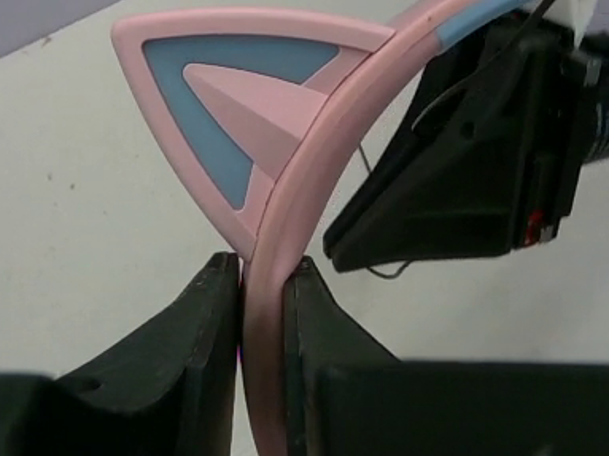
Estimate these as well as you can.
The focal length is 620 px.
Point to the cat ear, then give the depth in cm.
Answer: column 224, row 104, 12.0 centimetres
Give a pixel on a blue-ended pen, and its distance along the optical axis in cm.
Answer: I can't tell, because I don't see any blue-ended pen.
